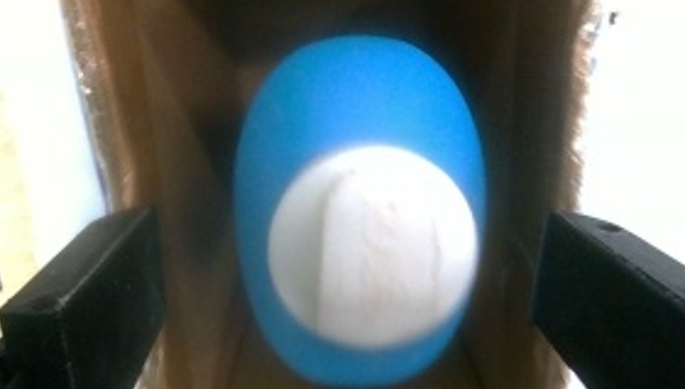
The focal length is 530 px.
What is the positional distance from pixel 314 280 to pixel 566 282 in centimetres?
4.3

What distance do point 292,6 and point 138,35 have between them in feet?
0.46

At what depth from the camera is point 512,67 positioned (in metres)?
0.13

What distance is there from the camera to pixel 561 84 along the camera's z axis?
11.2 centimetres

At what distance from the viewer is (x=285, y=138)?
0.10m

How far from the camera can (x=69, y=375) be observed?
0.06 m

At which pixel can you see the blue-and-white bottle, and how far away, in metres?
(363, 245), 0.094 metres

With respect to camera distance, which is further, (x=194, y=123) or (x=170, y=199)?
(x=194, y=123)

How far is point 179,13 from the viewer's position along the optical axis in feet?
0.54

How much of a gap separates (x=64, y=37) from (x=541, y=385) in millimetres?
264

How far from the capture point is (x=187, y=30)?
0.17m

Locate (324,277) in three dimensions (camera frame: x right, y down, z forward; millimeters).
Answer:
(-4, 15, 96)

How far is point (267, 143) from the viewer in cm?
10.3

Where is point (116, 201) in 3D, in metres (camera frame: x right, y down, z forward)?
(-0.042, 0.001, 0.095)

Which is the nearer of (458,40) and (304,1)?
(458,40)

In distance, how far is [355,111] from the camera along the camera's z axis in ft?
0.33

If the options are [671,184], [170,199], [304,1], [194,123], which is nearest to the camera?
[170,199]

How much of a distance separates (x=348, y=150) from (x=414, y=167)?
1.2 cm
